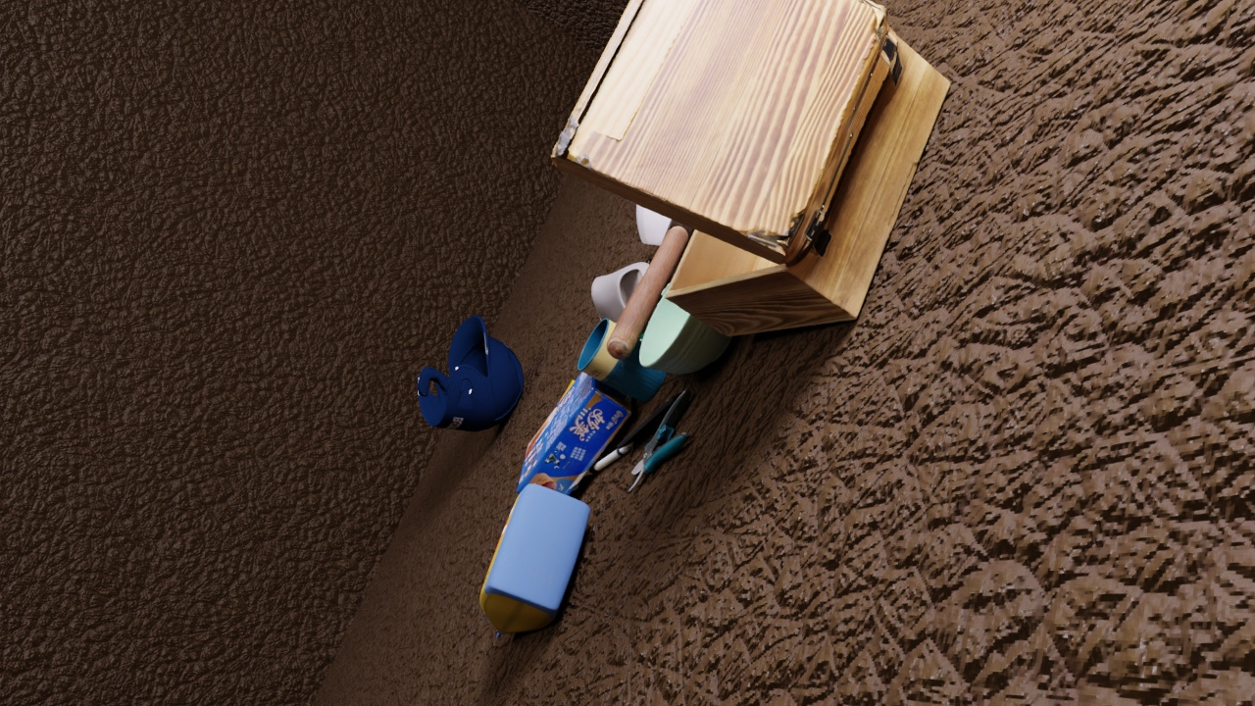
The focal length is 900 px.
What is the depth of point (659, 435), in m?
1.08
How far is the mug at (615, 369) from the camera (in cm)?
127.2
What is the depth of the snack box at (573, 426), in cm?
134.7
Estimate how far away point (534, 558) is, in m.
1.17
